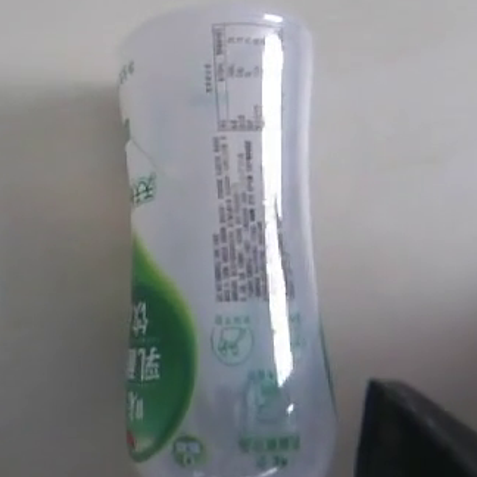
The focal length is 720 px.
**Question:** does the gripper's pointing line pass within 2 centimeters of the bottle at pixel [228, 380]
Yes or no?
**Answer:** no

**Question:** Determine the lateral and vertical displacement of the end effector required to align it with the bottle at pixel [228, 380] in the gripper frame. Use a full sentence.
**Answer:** In the gripper's own frame, pointing the fingers straight at the bottle at pixel [228, 380] calls for a shift of 2.3 centimeters right and 3.1 centimeters down.

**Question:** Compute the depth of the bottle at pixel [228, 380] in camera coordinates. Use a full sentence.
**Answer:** By my estimate, the bottle at pixel [228, 380] is 19.2 centimeters from the camera.

